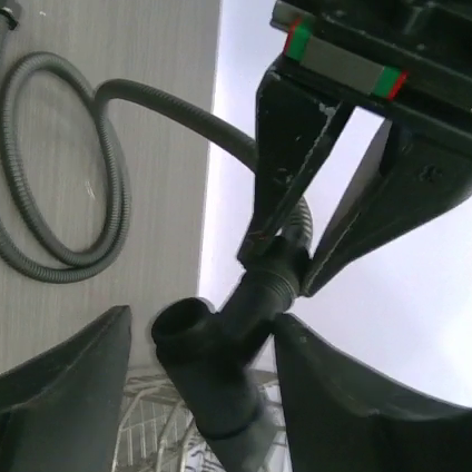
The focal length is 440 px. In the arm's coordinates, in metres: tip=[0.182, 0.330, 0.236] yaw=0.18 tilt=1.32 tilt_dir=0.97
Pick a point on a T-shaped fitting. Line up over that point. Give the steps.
T-shaped fitting: at (216, 383)
Spot straight below the gripper: left of the image
Gap right in the image ≈ -0.026 m (measured in the arm's xy plane; from this camera angle, the point appears right of the landing spot)
Gap up in the image ≈ -0.010 m
Image right, in the arm's axes = (cos(yaw), sin(yaw)) = (cos(0.18), sin(0.18)) = (0.984, 0.179)
Image up, in the arm's axes = (-sin(yaw), cos(yaw)) = (-0.179, 0.984)
Move = gap right × image right + gap up × image up = -0.026 × (0.984, 0.179) + (-0.010) × (-0.179, 0.984) = (-0.024, -0.014) m
Target = tip + move = (0.182, 0.330) + (-0.024, -0.014) = (0.158, 0.316) m
Distance to move = √((-0.024)² + (-0.014)²) = 0.028 m
Already lined up (within 0.02 m)? 0.028 ≥ 0.02, so no
